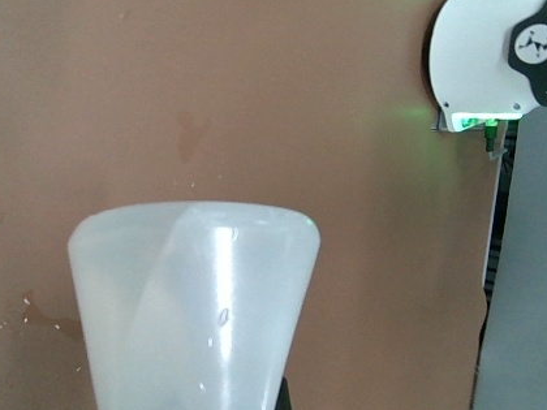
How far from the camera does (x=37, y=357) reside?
346 mm

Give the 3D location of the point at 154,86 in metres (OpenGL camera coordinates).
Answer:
(-0.090, 0.089, -0.375)

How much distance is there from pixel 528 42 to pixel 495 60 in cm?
3.5

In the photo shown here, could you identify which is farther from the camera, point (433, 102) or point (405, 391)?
point (405, 391)

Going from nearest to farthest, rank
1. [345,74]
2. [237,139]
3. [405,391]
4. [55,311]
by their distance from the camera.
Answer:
[55,311] < [237,139] < [345,74] < [405,391]

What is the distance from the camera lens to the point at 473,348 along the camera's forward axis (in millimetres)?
846

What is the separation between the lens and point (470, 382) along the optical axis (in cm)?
86.2

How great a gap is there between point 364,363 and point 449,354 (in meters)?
0.226

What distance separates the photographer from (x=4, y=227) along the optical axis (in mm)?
317

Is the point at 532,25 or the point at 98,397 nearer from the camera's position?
the point at 98,397

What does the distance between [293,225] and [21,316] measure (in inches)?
10.90

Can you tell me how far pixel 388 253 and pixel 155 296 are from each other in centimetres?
53.8

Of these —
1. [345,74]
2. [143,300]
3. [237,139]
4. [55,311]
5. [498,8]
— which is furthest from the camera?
[498,8]

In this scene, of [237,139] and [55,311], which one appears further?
[237,139]

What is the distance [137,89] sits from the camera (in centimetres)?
36.6

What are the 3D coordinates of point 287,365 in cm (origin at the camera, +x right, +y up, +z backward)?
(1.4, -17.1, -53.4)

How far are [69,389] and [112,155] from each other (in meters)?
0.180

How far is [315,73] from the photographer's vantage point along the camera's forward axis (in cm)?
48.9

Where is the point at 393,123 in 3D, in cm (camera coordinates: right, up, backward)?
(13.7, 9.3, -58.9)

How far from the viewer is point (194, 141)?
408 millimetres

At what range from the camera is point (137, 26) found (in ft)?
1.176

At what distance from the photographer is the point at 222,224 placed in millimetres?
121

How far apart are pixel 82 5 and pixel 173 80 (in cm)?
8.4
